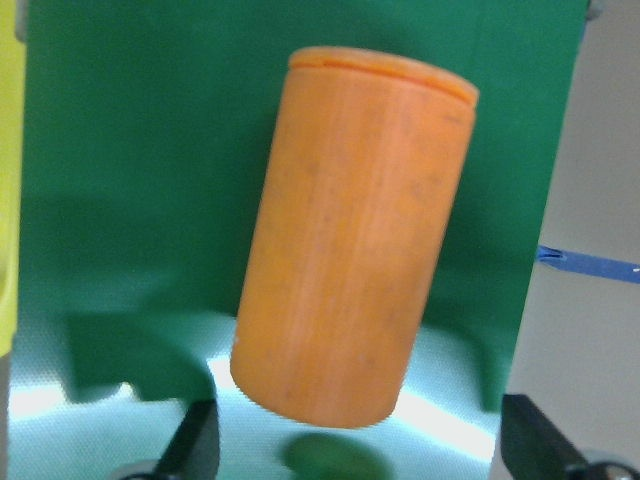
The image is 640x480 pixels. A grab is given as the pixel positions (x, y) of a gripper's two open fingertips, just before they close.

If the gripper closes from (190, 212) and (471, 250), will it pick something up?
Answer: Yes

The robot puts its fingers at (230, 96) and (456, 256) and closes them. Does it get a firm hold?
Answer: Yes

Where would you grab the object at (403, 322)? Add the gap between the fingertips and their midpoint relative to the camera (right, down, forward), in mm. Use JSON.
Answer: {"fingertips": [[212, 210], [452, 256]], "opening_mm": 69, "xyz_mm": [4, 0, 128]}

